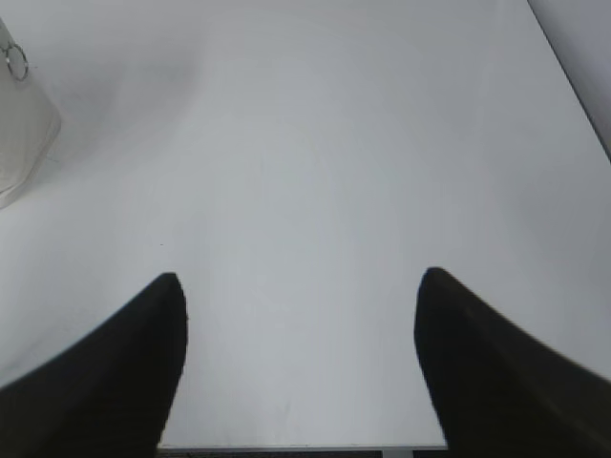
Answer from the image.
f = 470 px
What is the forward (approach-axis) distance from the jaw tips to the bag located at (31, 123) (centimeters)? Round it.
27 centimeters

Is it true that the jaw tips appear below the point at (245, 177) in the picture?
yes

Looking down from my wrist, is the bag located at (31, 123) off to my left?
yes

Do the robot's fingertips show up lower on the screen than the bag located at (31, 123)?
yes

